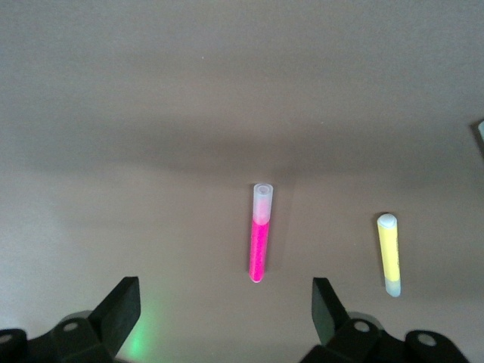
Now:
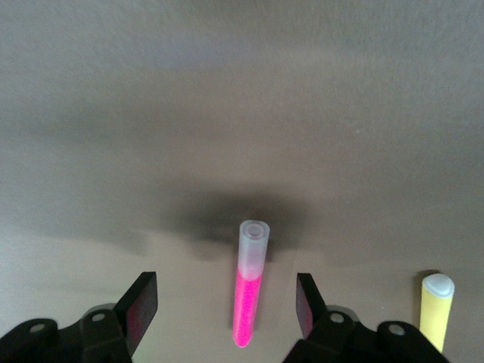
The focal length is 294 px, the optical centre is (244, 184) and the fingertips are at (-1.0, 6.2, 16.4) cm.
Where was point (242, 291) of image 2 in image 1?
[256, 234]
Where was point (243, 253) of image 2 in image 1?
[256, 205]
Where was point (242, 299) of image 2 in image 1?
[256, 241]
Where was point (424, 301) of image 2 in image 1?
[380, 234]
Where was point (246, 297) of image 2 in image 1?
[259, 239]
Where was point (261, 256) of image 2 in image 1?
[268, 206]
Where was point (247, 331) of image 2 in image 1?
[260, 267]
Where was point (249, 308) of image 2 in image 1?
[261, 247]
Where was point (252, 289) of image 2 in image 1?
[264, 231]
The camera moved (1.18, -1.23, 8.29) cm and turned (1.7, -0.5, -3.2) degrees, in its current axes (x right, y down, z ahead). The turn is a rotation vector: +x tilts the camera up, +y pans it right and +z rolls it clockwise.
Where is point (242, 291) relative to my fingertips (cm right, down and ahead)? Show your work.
In image 1: (256, 234)
Lens distortion: small
With the camera's turn undone = (256, 234) rotated by (-1.7, 0.5, 3.2) degrees = (256, 244)
Parallax in y = 244 − 291 = -47 px
Pixels from centre = 244 − 184 = 60 px
Depth = (focal length × move down − pixels from centre × move ahead) / parallax = (294 × (-1.23) − 60 × 8.29) / (-47) = (-361.62 − 497.4) / (-47) = -859.02 / (-47) = 18.3 cm
Right of the camera = (x − centre x) × depth / focal length = (242 − 244) × 18.3 / 294 = -0.1 cm
Down from the camera = (y − centre y) × depth / focal length = (291 − 184) × 18.3 / 294 = 6.7 cm
From the fingertips = (right, down, depth) − fingertips = (-0.1, 6.7, 18.3) − (-1.0, 6.2, 16.4) = (0.9, 0.5, 1.9) cm
If I closed now, would that point be between the fingertips? no
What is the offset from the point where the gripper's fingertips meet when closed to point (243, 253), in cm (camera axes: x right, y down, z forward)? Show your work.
In image 1: (256, 205)
Lens distortion: small
With the camera's turn undone = (256, 205) rotated by (-1.7, 0.5, 3.2) degrees = (257, 215)
Parallax in y = 215 − 253 = -38 px
Pixels from centre = 215 − 184 = 31 px
Depth = (focal length × move down − pixels from centre × move ahead) / parallax = (294 × (-1.23) − 31 × 8.29) / (-38) = (-361.62 − 256.99) / (-38) = -618.61 / (-38) = 16.3 cm
Right of the camera = (x − centre x) × depth / focal length = (243 − 244) × 16.3 / 294 = -0.1 cm
Down from the camera = (y − centre y) × depth / focal length = (253 − 184) × 16.3 / 294 = 3.8 cm
From the fingertips = (right, down, depth) − fingertips = (-0.1, 3.8, 16.3) − (-1.0, 6.2, 16.4) = (0.9, -2.4, -0.1) cm
If I closed now, would that point be between the fingertips? no
